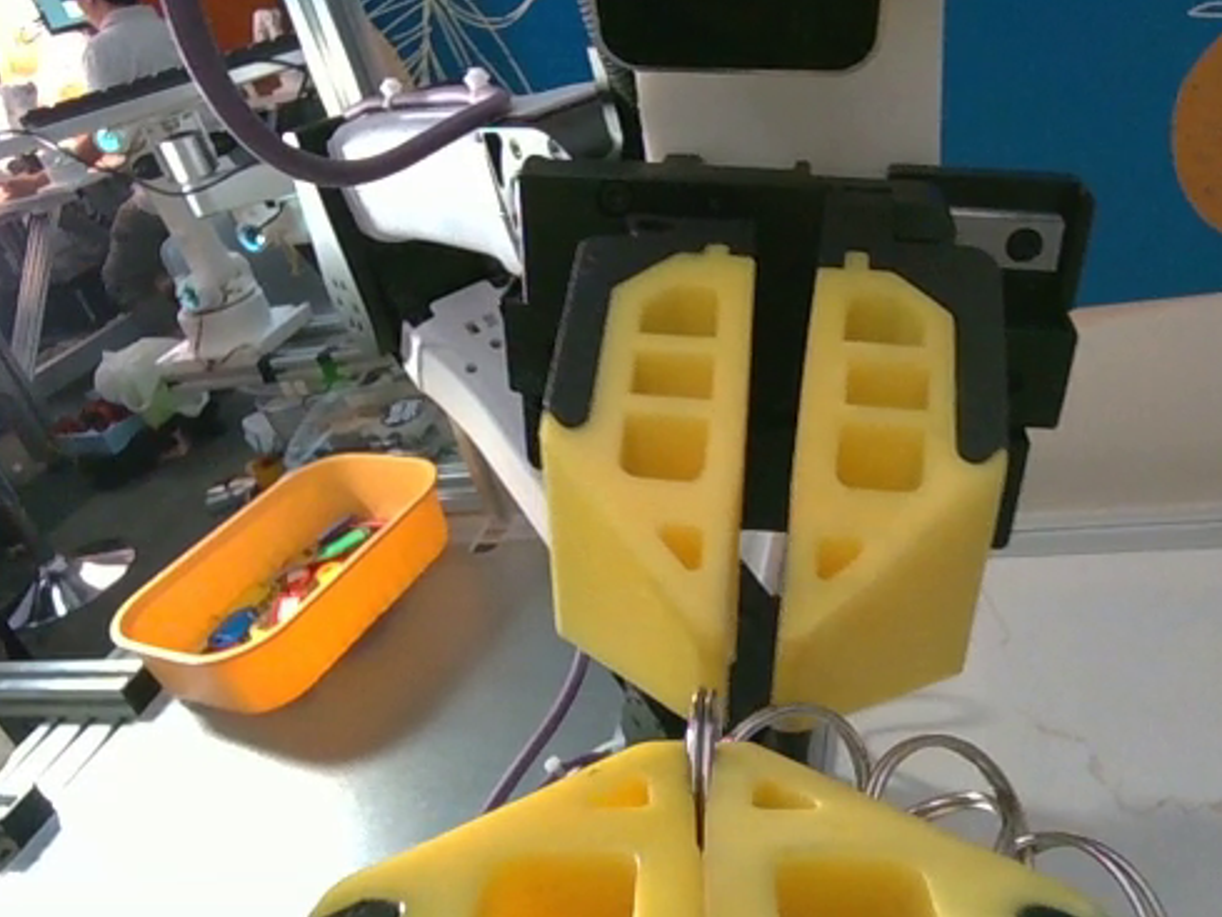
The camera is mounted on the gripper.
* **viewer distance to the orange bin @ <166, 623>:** 72.8 cm
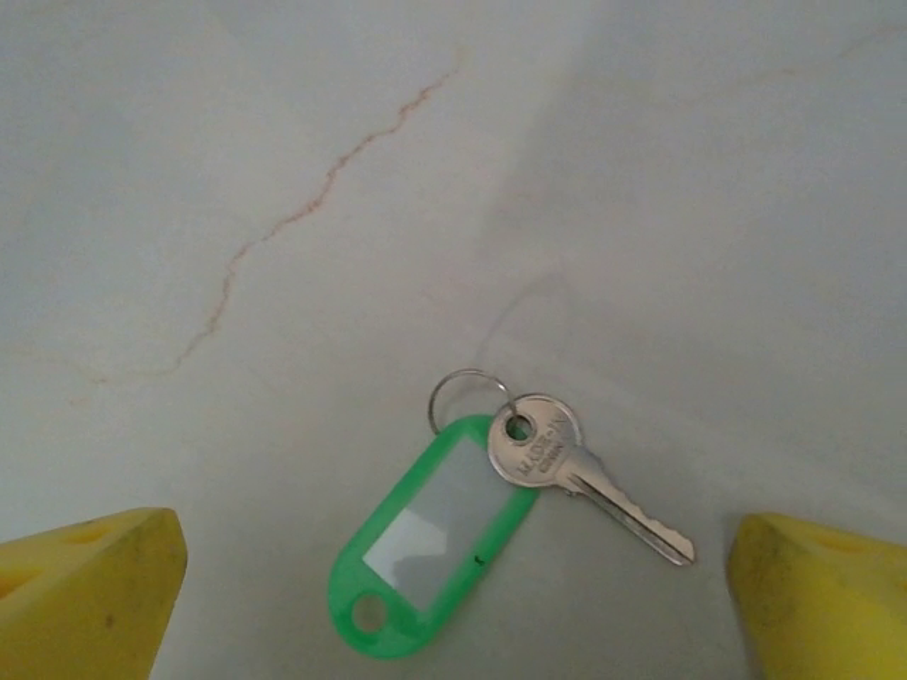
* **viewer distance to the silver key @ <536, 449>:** 10.6 cm
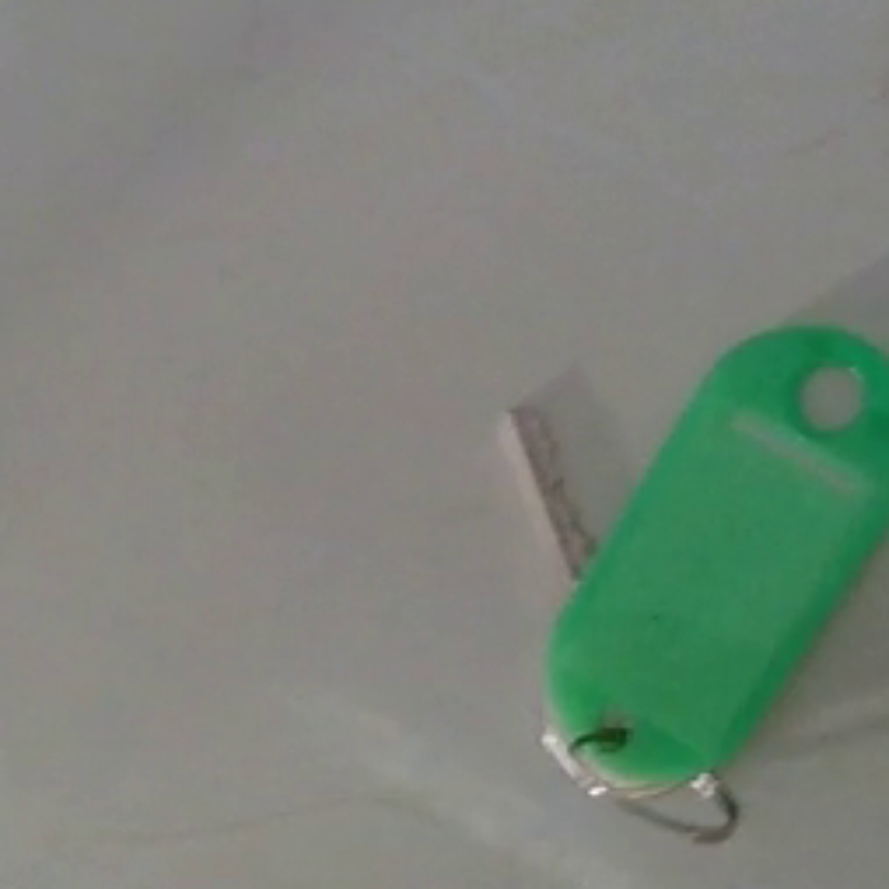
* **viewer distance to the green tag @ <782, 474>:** 13.1 cm
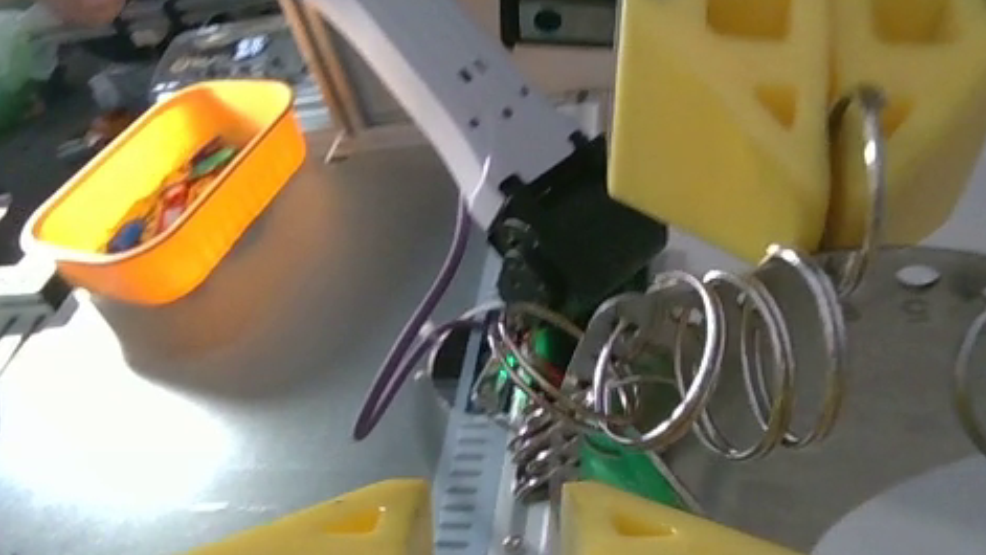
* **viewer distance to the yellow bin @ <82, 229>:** 71.4 cm
